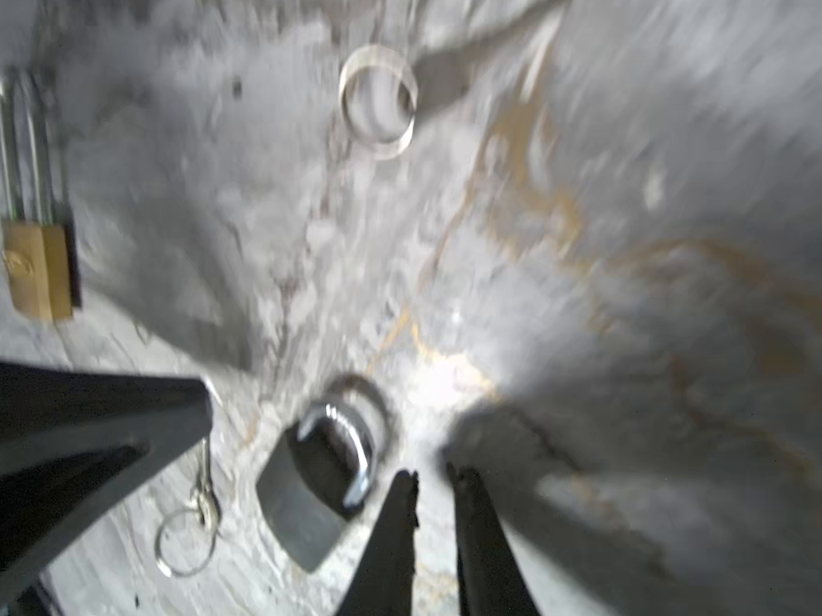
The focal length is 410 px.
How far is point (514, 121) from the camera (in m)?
0.08
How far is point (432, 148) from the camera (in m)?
0.09
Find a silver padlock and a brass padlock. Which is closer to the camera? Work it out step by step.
Silver padlock: at (317, 477), depth ≈ 11.5 cm
Brass padlock: at (34, 253), depth ≈ 19.5 cm
Comparison: 11.5 < 19.5
Answer: silver padlock
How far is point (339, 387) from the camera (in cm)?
11.9
